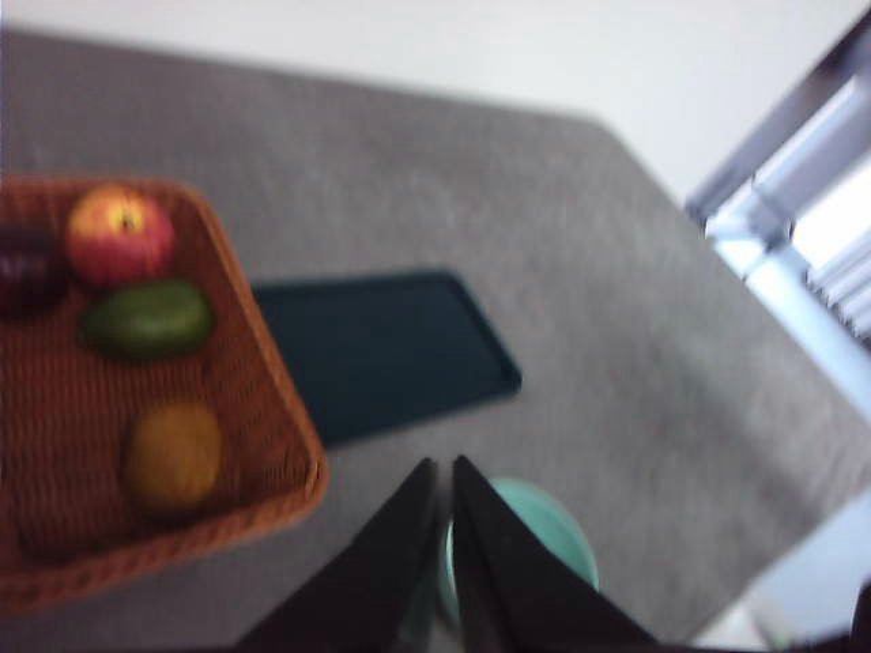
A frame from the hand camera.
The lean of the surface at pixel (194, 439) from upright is 66°.
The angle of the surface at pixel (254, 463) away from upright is 23°.
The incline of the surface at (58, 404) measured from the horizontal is 2°.
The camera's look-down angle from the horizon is 42°.
